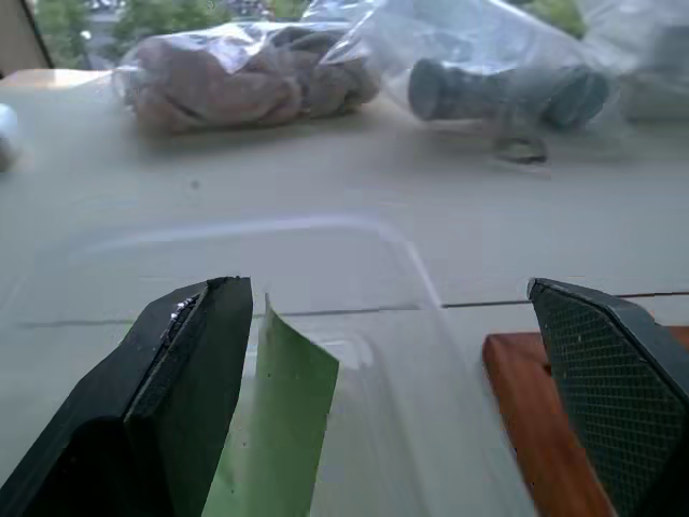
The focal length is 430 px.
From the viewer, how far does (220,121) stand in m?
0.378

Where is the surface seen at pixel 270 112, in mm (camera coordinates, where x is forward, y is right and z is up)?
(383, -68, 137)

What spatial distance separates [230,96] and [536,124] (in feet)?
0.879

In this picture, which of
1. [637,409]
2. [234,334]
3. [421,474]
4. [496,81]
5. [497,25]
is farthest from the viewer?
[497,25]

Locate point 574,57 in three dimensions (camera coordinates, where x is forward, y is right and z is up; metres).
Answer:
(0.349, 0.192, 0.173)

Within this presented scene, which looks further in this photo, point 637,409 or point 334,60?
point 334,60

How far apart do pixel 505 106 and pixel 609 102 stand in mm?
98

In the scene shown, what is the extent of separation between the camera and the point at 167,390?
5.8cm

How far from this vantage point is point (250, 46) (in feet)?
1.246

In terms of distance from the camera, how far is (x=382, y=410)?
0.556ft

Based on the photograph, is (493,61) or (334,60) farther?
(334,60)

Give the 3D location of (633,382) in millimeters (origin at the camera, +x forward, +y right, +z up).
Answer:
(65, 45, -19)

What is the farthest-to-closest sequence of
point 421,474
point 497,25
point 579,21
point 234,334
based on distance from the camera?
point 579,21
point 497,25
point 421,474
point 234,334

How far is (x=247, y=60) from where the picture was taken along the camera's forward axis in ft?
1.191

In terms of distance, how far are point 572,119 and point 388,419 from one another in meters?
0.316

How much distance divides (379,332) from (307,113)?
27.1 cm

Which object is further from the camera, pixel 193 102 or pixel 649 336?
pixel 193 102

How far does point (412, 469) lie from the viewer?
15.0 cm

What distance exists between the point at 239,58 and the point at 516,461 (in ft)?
1.190

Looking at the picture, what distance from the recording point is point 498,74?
12.87 inches

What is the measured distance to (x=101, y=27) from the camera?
0.730m

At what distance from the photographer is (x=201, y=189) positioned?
31.4cm

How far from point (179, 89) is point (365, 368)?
1.008ft
